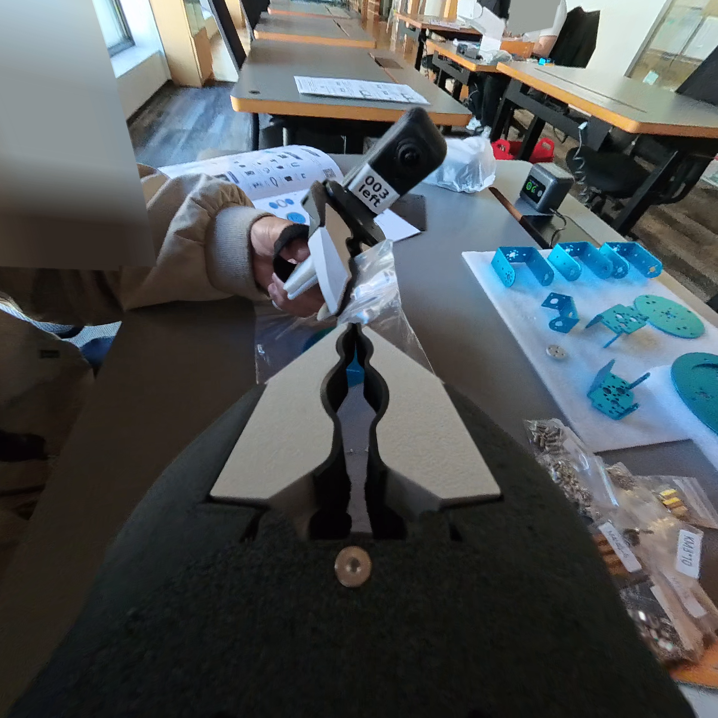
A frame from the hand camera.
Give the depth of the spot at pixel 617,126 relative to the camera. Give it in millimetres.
1136 mm
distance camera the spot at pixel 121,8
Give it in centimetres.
311.1 cm
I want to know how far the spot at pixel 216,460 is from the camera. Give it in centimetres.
7.2 cm
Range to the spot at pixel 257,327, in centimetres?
33.5 cm
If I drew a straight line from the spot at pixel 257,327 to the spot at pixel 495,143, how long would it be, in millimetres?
2973 mm
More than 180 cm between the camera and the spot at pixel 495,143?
Yes
